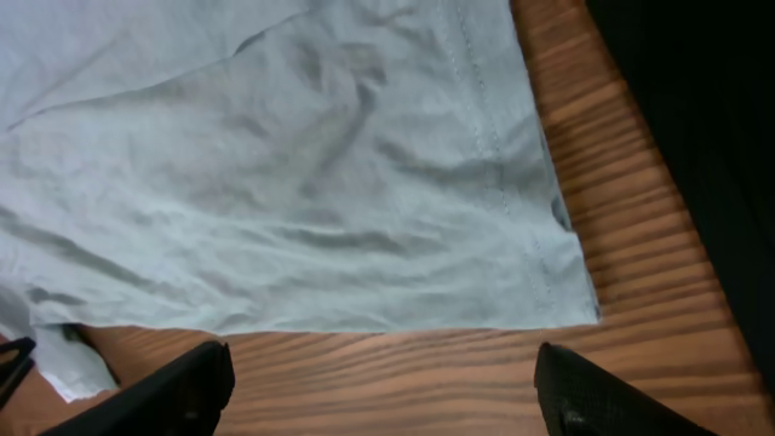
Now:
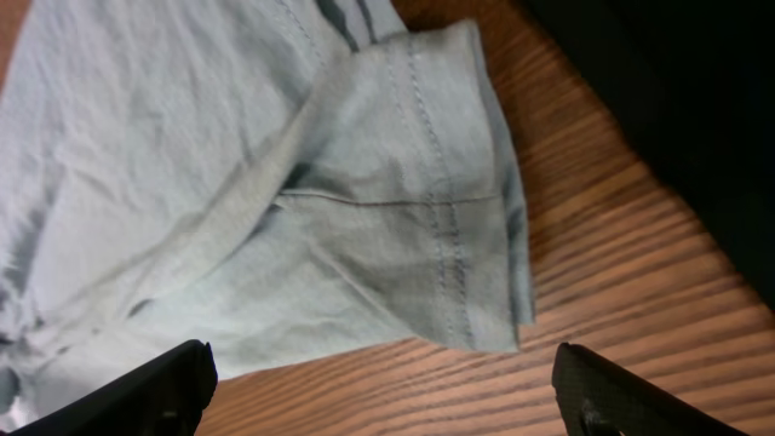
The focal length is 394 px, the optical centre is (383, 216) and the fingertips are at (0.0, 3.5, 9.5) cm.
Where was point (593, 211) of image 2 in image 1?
[569, 124]
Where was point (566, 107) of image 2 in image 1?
[561, 25]
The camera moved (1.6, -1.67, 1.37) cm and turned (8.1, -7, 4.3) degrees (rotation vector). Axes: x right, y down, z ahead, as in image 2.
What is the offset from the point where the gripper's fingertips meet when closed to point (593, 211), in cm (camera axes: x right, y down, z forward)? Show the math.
In image 1: (569, 124)
Lens distortion: small
Without the rotation = (569, 124) rotated by (-8.1, 7, -4.3) degrees = (620, 161)
Parallax in y = 161 − 211 = -50 px
Pixels from centre = 161 − 216 = -55 px
Depth = (focal length × move down − pixels from centre × move ahead) / parallax = (394 × (-1.67) − (-55) × 1.37) / (-50) = (-657.98 − (-75.35)) / (-50) = -582.63 / (-50) = 11.7 cm
Right of the camera = (x − centre x) × depth / focal length = (593 − 383) × 11.7 / 394 = 6.2 cm
Down from the camera = (y − centre y) × depth / focal length = (211 − 216) × 11.7 / 394 = -0.1 cm
Offset = (right, down, depth) − fingertips = (6.2, -0.1, 11.7) − (0.0, 3.5, 9.5) = (6.2, -3.6, 2.2) cm
Would closing now pinch that exact spot? no
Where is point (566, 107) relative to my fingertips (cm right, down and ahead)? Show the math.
In image 1: (561, 25)
Lens distortion: small
Without the rotation = (561, 25) rotated by (-8.1, 7, -4.3) degrees = (596, 66)
Parallax in y = 66 − 107 = -41 px
Pixels from centre = 66 − 216 = -150 px
Depth = (focal length × move down − pixels from centre × move ahead) / parallax = (394 × (-1.67) − (-150) × 1.37) / (-41) = (-657.98 − (-205.5)) / (-41) = -452.48 / (-41) = 11.0 cm
Right of the camera = (x − centre x) × depth / focal length = (566 − 383) × 11.0 / 394 = 5.1 cm
Down from the camera = (y − centre y) × depth / focal length = (107 − 216) × 11.0 / 394 = -3.0 cm
Offset = (right, down, depth) − fingertips = (5.1, -3.0, 11.0) − (0.0, 3.5, 9.5) = (5.1, -6.5, 1.5) cm
Would closing now pinch that exact spot? no
